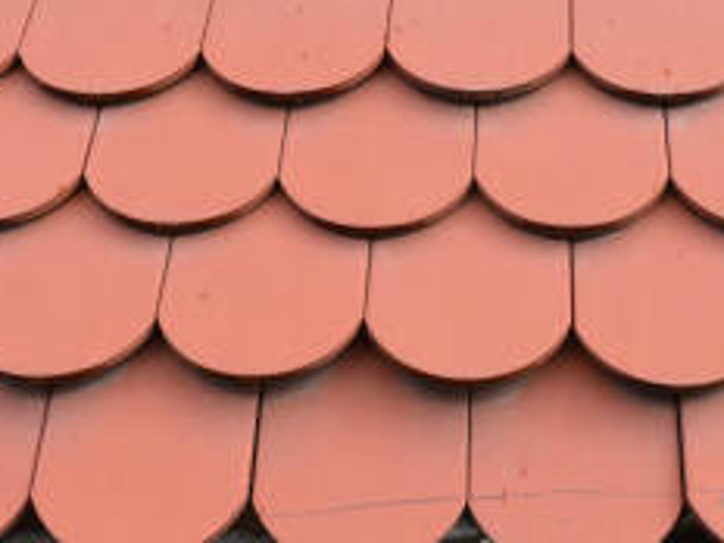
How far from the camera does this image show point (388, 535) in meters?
1.47

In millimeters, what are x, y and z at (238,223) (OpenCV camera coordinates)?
(-116, -45, 1597)

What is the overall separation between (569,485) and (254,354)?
0.30 meters

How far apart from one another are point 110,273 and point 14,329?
0.33 feet

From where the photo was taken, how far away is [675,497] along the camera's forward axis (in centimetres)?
147

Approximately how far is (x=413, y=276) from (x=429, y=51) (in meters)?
0.24

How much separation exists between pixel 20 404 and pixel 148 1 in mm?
439

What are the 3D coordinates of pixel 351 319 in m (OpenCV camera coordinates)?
(-0.01, 0.04, 1.53)

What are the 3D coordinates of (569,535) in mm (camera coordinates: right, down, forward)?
(181, 230, 1471)

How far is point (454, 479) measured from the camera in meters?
1.49

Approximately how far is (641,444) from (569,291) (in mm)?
152

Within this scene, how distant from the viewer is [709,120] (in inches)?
63.0

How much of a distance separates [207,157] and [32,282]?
20cm

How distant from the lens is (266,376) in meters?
1.51

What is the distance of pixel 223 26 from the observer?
1.69 metres

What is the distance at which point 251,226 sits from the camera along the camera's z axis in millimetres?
1593

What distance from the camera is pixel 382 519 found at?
4.84 ft

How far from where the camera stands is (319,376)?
1543mm
